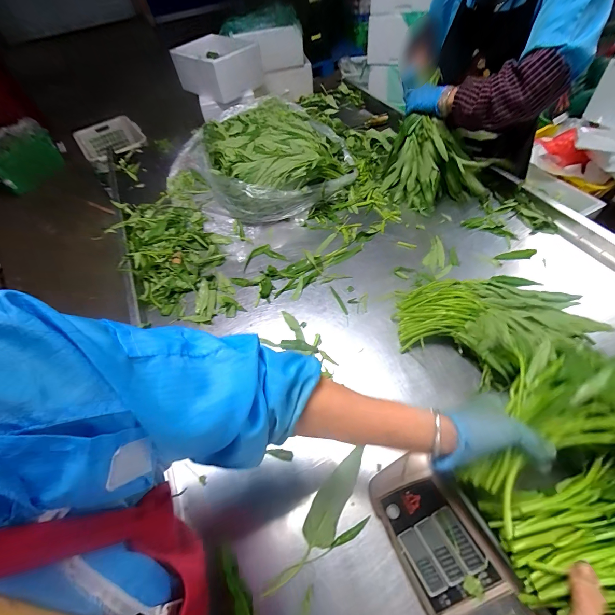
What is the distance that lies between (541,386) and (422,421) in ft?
0.459

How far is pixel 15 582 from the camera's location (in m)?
0.148

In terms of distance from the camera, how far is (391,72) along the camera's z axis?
82.71 inches

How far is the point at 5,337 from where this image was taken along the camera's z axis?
6.45 inches

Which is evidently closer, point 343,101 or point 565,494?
point 565,494

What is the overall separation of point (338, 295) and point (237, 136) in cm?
60.6

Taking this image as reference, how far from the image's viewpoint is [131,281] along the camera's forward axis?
0.795 m

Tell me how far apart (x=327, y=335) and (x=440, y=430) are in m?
0.374

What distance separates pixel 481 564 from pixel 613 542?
144 millimetres

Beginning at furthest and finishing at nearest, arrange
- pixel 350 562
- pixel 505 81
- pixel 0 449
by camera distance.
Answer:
pixel 505 81, pixel 350 562, pixel 0 449

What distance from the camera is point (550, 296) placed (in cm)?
66.7

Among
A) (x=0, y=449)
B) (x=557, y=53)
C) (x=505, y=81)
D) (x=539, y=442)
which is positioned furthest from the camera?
(x=505, y=81)

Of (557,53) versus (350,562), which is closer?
(350,562)

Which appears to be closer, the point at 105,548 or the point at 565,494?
the point at 105,548

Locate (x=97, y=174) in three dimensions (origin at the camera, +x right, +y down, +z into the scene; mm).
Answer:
(-1282, -813, 1877)

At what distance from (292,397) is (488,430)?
207 millimetres

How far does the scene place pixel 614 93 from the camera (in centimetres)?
136.9

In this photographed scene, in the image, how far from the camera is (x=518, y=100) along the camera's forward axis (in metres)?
0.657

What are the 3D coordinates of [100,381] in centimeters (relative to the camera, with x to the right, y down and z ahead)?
(-12.8, 4.6, 18.9)

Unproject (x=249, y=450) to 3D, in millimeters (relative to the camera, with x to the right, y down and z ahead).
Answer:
(-56, 138, 296)

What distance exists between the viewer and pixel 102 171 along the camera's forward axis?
184.9 cm

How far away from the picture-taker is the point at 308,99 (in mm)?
1271

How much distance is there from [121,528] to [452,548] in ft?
1.333
